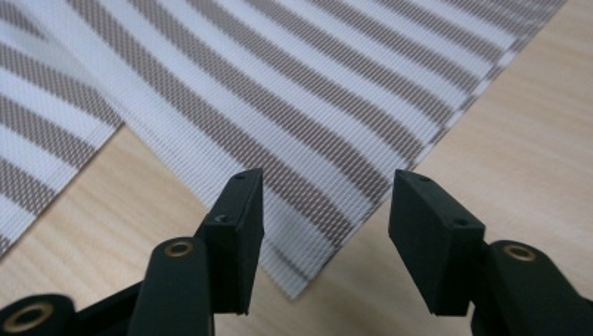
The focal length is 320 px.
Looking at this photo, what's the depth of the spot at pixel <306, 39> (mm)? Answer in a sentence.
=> From the viewpoint of this photo, the spot at pixel <306, 39> is 162 mm away.
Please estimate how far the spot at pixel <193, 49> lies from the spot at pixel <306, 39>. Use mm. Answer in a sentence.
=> The estimated distance from the spot at pixel <306, 39> to the spot at pixel <193, 49> is 57 mm.
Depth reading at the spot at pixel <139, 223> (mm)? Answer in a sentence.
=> In camera coordinates, the spot at pixel <139, 223> has a depth of 124 mm.
